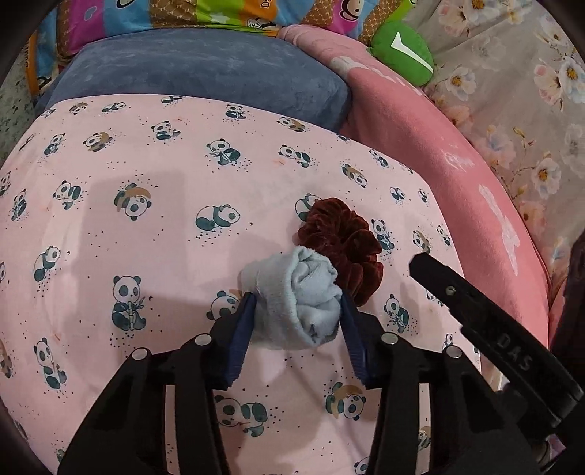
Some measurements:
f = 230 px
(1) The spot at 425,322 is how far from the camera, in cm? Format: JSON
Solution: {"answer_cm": 18.8}
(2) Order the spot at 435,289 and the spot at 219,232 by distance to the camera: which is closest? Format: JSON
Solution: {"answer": "spot at 435,289"}
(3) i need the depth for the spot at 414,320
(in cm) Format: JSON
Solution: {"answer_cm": 18.5}
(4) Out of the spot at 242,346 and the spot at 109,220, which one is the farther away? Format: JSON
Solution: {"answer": "spot at 109,220"}
